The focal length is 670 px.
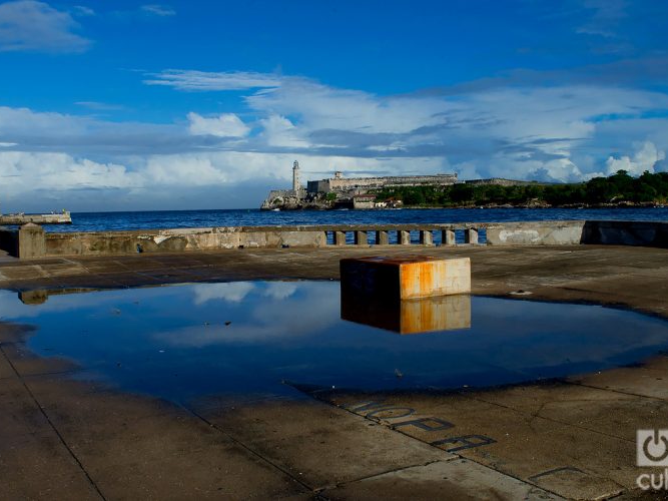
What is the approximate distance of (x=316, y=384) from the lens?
573 centimetres

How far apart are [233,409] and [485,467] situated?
202 cm

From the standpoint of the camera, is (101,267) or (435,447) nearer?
(435,447)

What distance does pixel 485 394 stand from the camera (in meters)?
5.35

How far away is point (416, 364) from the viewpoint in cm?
637

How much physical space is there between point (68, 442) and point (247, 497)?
1.57 m

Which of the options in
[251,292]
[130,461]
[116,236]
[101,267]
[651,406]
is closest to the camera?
[130,461]

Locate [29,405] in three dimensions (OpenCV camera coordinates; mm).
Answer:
(-2411, 1226, 5282)

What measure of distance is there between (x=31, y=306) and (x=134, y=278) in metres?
3.69

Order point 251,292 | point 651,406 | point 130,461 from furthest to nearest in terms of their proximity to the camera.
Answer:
point 251,292 > point 651,406 > point 130,461

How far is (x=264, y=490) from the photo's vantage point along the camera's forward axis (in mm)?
3642

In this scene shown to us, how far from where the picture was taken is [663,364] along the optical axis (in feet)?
20.6

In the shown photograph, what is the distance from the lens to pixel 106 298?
36.9 feet

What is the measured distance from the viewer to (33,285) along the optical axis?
12.9m

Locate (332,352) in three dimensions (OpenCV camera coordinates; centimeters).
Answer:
(-1, 107, 698)

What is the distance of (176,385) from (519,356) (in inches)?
132

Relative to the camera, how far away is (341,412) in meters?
4.95

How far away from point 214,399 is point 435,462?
6.74 feet

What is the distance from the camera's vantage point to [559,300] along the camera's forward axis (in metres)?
10.3

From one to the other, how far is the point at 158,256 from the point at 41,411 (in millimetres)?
14112

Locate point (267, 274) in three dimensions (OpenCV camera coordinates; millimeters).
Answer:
(-1454, 519, 14654)

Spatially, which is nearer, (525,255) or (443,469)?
(443,469)

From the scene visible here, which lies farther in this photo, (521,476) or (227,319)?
(227,319)
